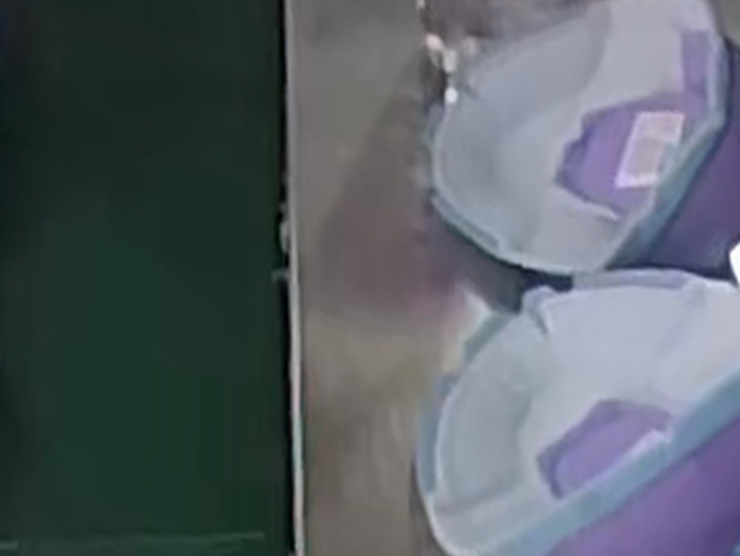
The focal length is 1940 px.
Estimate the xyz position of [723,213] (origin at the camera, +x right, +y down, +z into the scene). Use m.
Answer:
(0.132, -0.024, 0.721)

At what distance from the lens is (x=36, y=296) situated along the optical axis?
0.760 m

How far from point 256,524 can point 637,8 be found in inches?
10.18

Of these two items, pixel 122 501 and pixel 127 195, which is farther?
pixel 127 195

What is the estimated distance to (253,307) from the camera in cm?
77.4

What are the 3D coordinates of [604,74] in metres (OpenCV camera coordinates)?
(0.095, -0.082, 0.781)

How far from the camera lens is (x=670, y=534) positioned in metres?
0.609

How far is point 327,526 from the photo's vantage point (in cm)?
65.4

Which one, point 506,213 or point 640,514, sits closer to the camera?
point 640,514

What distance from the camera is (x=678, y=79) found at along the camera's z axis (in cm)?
77.3

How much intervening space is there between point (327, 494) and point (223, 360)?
0.308 feet

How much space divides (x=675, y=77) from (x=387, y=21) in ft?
0.472

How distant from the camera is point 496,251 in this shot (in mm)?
749

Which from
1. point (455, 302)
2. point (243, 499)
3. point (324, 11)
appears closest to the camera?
point (243, 499)

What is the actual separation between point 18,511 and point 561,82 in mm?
278

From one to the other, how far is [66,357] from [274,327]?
0.081 meters

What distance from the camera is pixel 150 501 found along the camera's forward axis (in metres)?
0.698

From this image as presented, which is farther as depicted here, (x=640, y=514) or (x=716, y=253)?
(x=716, y=253)

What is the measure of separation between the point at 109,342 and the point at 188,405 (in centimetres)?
4.5

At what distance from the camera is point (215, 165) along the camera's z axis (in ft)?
2.705

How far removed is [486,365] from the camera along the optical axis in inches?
27.77

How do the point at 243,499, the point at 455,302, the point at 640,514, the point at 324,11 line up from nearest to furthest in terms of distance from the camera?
the point at 640,514
the point at 243,499
the point at 455,302
the point at 324,11

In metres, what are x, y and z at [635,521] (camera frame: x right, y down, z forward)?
(0.083, 0.076, 0.607)
